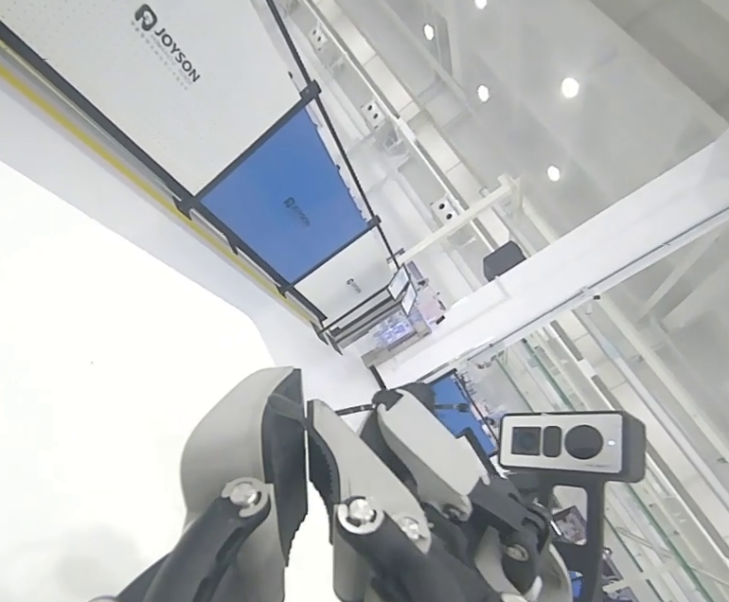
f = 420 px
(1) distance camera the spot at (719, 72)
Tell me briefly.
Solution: The distance from the camera to the spot at (719, 72) is 3.565 m.
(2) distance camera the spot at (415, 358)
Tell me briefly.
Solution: The distance from the camera to the spot at (415, 358) is 3.782 m.
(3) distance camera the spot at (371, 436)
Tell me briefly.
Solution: The distance from the camera to the spot at (371, 436) is 0.166 m.
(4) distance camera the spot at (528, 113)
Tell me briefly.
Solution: The distance from the camera to the spot at (528, 113) is 4.723 m.
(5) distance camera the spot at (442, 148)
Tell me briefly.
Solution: The distance from the camera to the spot at (442, 148) is 5.276 m.
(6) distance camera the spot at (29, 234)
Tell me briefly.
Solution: The distance from the camera to the spot at (29, 234) is 0.332 m.
